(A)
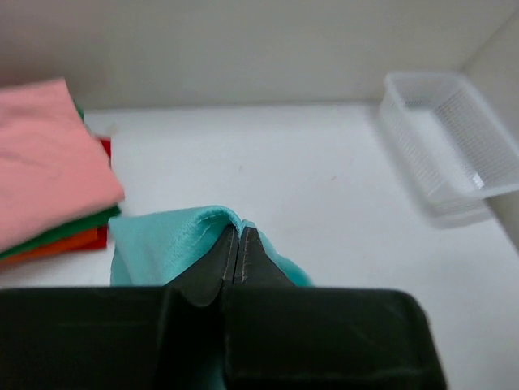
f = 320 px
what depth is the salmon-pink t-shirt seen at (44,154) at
Depth: 44.7 centimeters.
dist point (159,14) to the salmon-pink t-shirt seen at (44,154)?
About 28.2 centimeters apart.
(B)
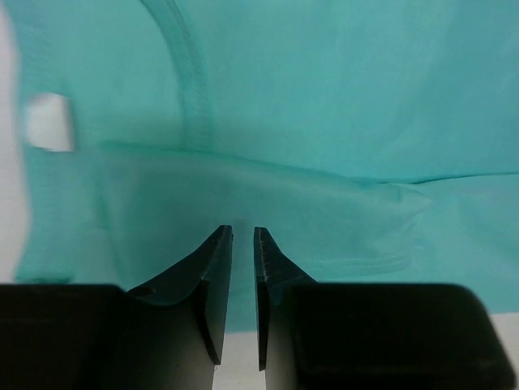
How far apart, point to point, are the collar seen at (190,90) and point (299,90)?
It's about 5.2 centimeters.
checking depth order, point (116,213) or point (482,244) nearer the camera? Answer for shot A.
Point (116,213).
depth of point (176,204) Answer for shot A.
That's 58.4 centimeters.
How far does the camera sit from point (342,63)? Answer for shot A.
Close to 70.7 centimeters.
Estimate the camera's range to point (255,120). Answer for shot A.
I'd estimate 72.1 centimeters.
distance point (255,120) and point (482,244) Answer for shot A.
Somewhere around 58.0 centimeters.
